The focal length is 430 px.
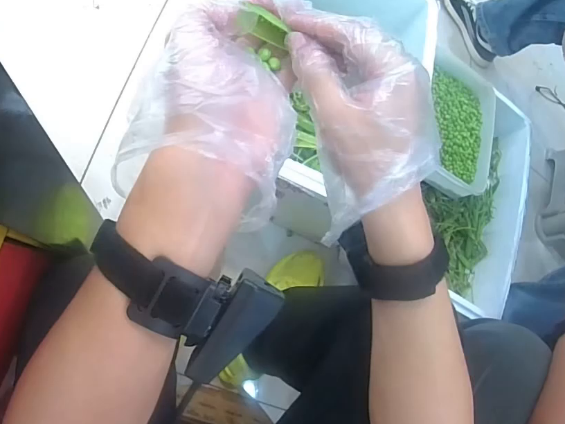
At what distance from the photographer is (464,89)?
35.53 inches

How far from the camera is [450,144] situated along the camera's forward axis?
32.70 inches

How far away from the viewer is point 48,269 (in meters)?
0.264

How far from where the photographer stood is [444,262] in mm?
261

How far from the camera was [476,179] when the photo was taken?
0.814 meters

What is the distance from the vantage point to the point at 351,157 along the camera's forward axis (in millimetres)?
235

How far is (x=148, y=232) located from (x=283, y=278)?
1.899 ft

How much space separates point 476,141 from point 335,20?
74.3 cm

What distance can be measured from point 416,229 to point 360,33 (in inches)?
4.54

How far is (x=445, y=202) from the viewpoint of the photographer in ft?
2.843

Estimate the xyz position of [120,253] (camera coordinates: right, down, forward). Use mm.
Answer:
(-81, 21, 202)

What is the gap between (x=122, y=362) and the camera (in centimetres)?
19.5

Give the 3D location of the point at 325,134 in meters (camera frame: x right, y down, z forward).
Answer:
(0.026, -0.044, 0.241)

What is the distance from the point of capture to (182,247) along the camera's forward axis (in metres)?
0.205

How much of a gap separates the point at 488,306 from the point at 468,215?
19.3 cm

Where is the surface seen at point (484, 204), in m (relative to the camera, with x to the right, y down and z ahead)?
(0.473, -0.026, 0.903)
